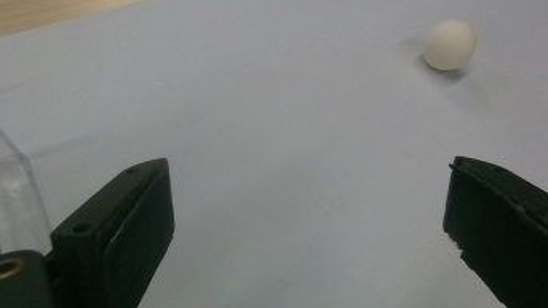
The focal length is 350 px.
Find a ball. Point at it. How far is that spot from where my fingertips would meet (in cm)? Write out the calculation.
Where the fingertips would meet: pixel (304, 177), depth ≈ 11.4 cm
Ball: pixel (449, 43), depth ≈ 26.8 cm
Ahead = object depth − fingertip depth = 26.8 − 11.4 = 15.4 cm
Right of the fingertips ≈ 12.6 cm
Down from the fingertips ≈ -9.4 cm
Distance = √(ahead² + right² + down²) = √(15.4² + 12.6² + (-9.4)²) = 22.0 cm
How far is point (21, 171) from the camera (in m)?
0.200
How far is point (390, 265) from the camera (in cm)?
19.2
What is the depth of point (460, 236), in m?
0.078
